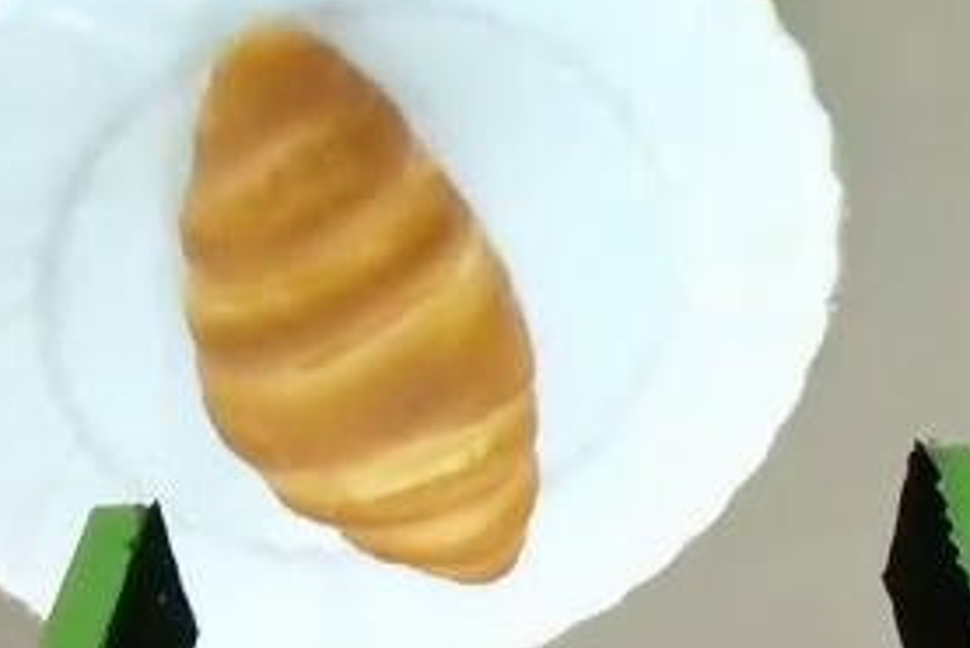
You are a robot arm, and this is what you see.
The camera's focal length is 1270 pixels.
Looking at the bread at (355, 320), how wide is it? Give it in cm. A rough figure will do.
around 7 centimetres
